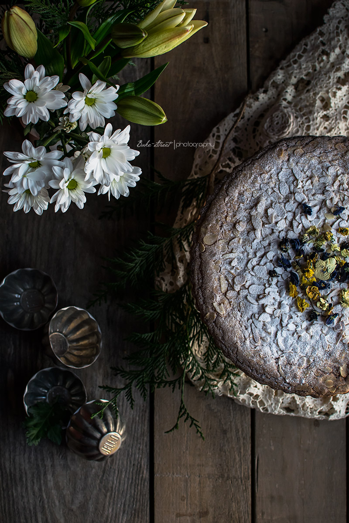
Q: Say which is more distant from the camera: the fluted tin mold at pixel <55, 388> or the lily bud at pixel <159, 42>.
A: The fluted tin mold.
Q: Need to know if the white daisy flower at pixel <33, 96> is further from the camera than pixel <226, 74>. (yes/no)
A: No.
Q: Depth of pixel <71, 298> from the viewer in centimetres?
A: About 73.2 centimetres.
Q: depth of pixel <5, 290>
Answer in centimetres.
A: About 69.9 centimetres.
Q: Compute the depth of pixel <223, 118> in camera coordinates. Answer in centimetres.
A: About 74.2 centimetres.
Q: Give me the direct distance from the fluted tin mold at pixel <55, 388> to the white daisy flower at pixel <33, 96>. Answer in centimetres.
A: About 34.7 centimetres.
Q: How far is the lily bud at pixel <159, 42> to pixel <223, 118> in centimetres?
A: About 23.6 centimetres.
